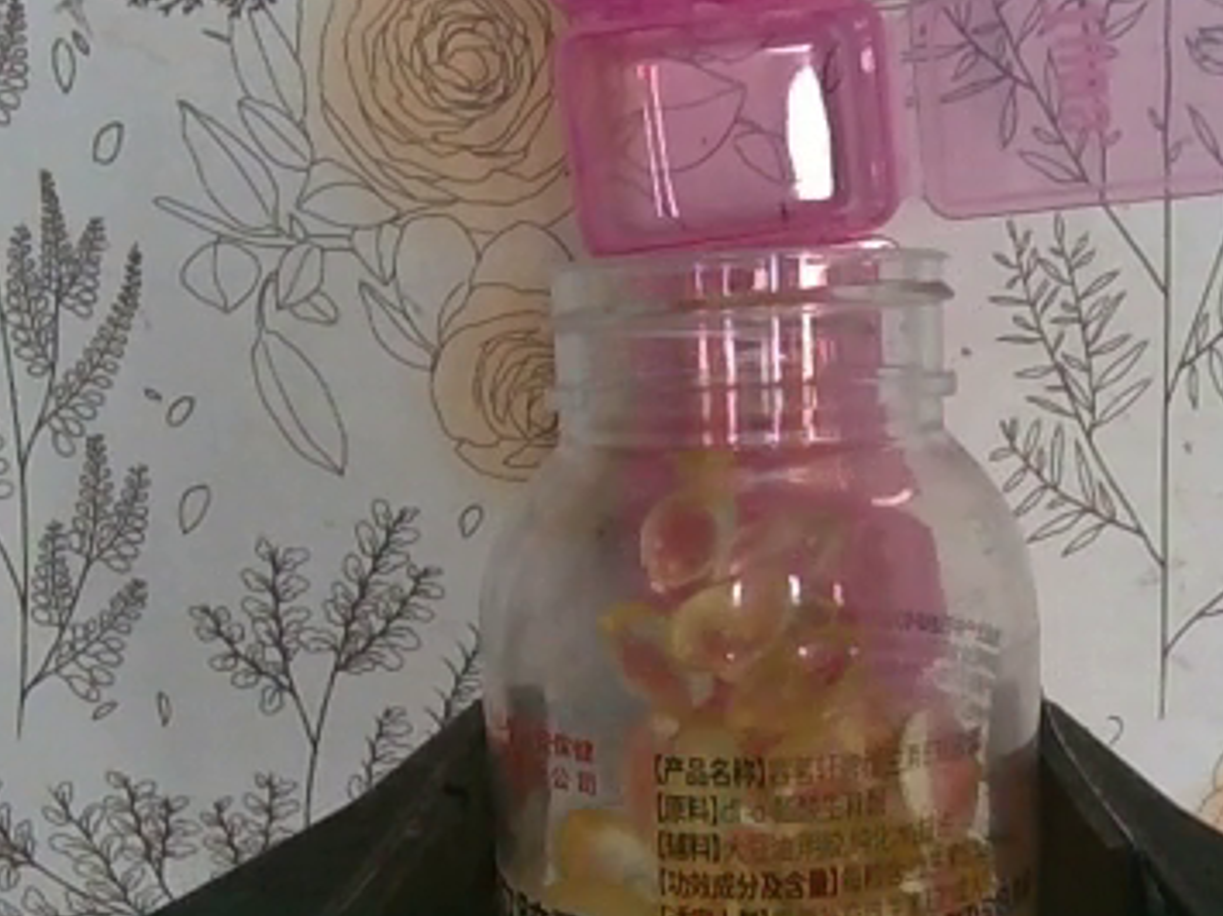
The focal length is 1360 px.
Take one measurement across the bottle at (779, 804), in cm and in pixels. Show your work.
Physical size ≈ 4.7 cm
Opposite edges: (501, 819), (1034, 792)
Size in pixels = √((1034 − 501)² + (819 − 792)²) = 534 px
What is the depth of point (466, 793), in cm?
11.4
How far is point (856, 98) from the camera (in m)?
0.160
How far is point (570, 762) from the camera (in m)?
0.112
